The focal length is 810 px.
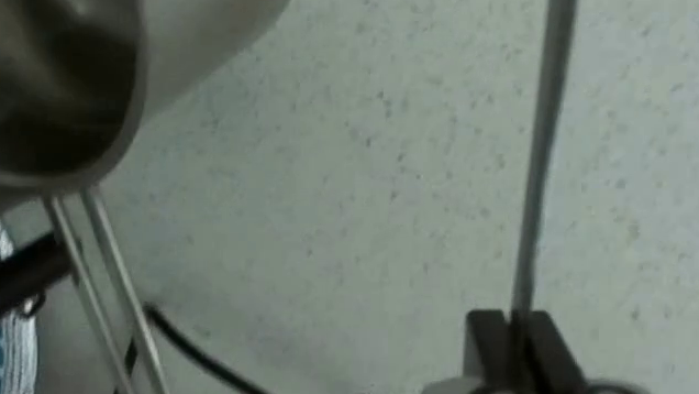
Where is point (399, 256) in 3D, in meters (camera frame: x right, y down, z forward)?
(0.021, 0.025, 0.337)

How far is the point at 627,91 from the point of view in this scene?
0.834 ft

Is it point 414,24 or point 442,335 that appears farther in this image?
point 442,335

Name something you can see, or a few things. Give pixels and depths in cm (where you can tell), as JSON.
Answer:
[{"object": "steel pasta server", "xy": [553, 91]}, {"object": "countertop", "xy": [407, 156], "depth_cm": 30.9}]

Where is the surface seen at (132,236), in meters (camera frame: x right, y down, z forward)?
(-0.115, 0.021, 0.429)

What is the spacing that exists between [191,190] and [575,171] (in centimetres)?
18.6

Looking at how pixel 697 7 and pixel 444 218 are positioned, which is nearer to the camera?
pixel 697 7

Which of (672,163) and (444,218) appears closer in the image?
(672,163)

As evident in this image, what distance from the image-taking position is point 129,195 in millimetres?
411

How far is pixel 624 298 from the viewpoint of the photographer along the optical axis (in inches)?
11.59

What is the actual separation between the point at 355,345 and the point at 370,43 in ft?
0.504

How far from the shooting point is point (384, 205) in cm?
32.6

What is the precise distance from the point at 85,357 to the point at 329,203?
264 millimetres

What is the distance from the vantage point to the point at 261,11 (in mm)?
272

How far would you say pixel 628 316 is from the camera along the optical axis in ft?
0.973

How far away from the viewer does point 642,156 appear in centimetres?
26.2

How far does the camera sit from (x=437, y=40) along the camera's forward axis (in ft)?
0.908

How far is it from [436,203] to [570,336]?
2.96 inches
